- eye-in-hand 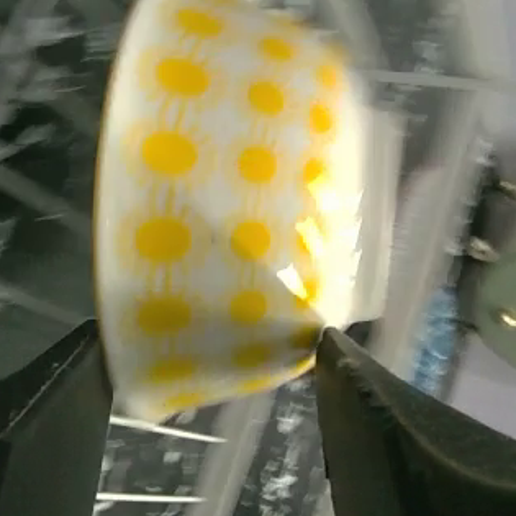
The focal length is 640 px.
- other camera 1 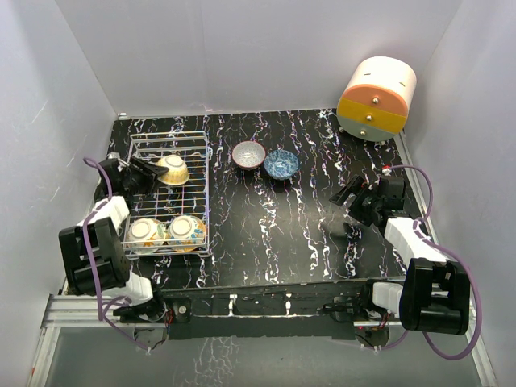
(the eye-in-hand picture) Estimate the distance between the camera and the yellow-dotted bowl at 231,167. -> 5.0 in
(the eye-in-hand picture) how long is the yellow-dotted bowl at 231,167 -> 3.5 in
